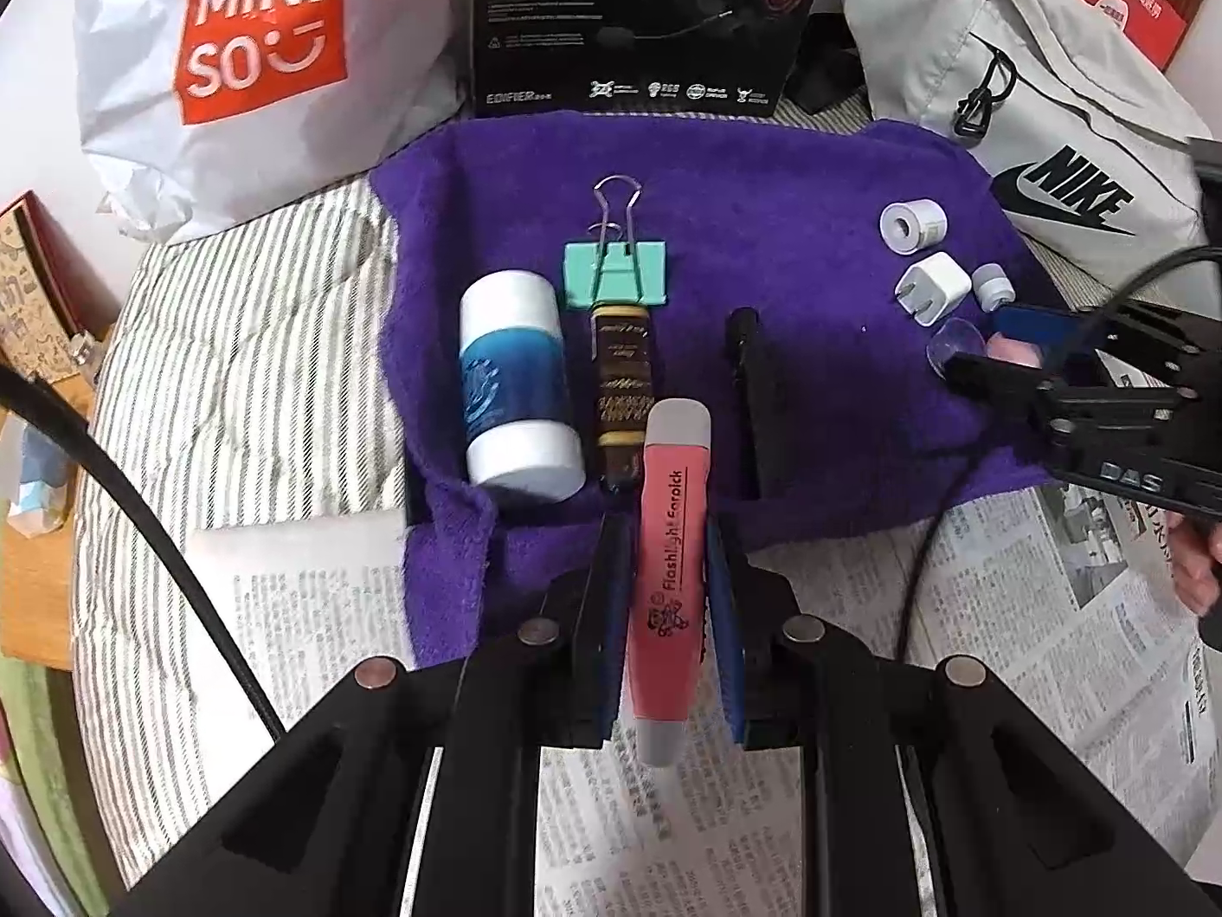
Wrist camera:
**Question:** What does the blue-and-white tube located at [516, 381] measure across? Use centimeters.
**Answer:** 3.4 cm or so.

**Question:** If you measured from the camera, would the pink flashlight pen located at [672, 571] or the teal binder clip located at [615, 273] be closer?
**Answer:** The pink flashlight pen, by the look of it.

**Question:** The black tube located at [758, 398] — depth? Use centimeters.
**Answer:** Somewhere near 18.8 cm.

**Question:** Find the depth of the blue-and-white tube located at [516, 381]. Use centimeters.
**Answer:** Its depth is about 15.6 cm.

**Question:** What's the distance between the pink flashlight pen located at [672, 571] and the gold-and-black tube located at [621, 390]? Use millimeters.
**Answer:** That's roughly 88 mm.

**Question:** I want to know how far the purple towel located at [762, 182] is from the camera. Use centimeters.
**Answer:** That's 27.4 cm.

